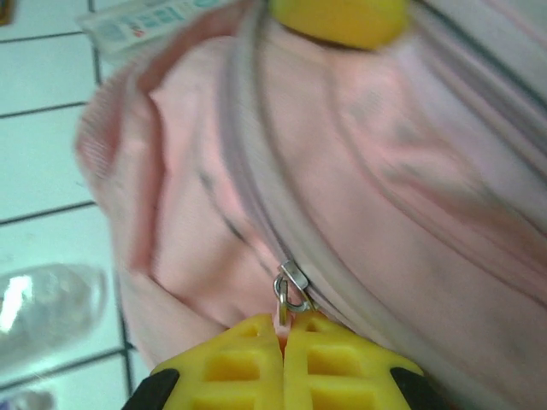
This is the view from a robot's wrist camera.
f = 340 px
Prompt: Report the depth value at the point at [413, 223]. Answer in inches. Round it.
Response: 3 inches.

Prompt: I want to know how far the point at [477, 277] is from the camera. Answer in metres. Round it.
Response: 0.07 metres.

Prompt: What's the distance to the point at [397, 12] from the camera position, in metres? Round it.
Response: 0.08 metres.

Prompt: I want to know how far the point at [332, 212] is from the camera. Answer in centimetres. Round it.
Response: 8 centimetres.

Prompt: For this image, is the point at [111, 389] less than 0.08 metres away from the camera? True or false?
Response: False.

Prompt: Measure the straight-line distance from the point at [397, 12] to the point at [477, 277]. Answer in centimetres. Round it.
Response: 6 centimetres.

